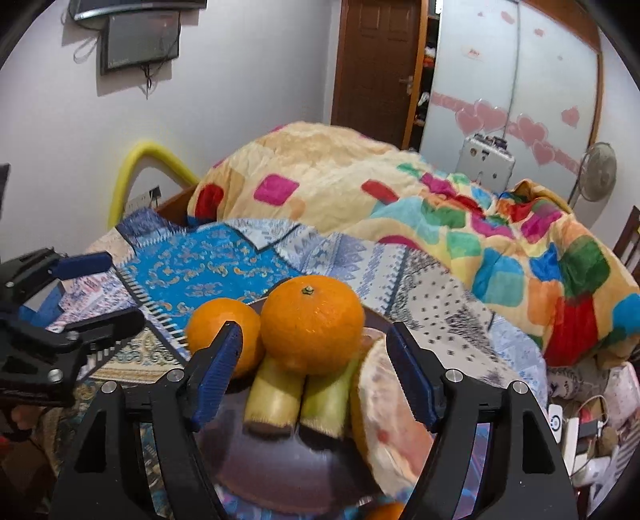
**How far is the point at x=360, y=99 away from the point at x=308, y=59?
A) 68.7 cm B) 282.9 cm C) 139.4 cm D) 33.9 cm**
A)

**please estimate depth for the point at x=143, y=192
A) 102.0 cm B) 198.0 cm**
A)

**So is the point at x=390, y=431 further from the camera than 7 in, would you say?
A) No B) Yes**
A)

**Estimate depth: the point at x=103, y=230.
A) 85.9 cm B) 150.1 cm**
A)

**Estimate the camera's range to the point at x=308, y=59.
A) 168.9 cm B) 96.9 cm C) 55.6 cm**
A)

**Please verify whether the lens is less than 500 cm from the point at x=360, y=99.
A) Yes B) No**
A)

